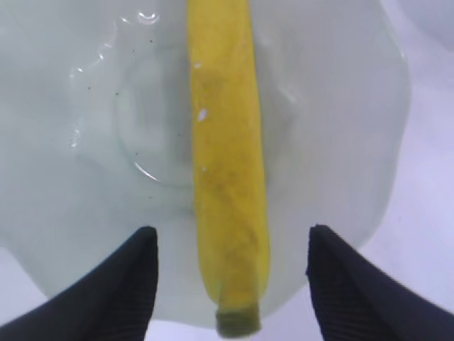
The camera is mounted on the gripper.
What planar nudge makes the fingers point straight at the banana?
Left: 0.2 cm; up: 0.4 cm.
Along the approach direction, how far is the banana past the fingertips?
5.8 cm.
